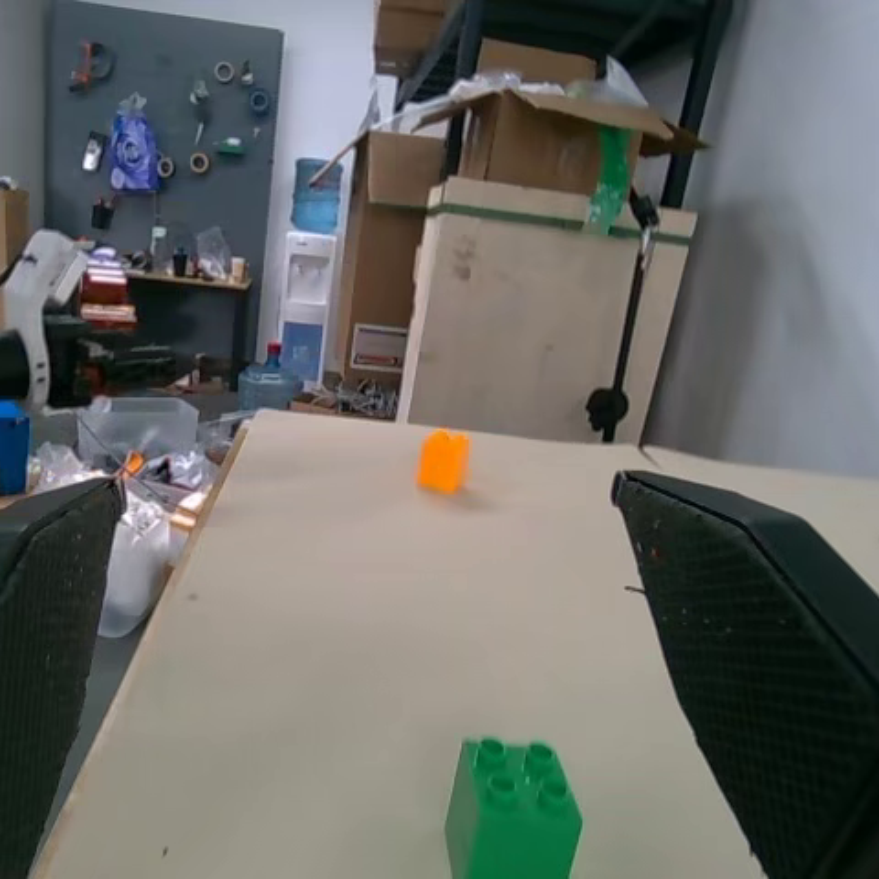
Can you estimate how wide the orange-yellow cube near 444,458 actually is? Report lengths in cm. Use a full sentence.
The orange-yellow cube near 444,458 is roughly 3.9 cm across.
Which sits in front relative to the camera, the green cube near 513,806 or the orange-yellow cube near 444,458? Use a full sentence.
Of the green cube near 513,806 and the orange-yellow cube near 444,458, nearest the camera position is the green cube.
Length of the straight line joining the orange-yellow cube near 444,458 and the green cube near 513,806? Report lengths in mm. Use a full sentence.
The distance from the orange-yellow cube near 444,458 to the green cube near 513,806 is 373 mm.
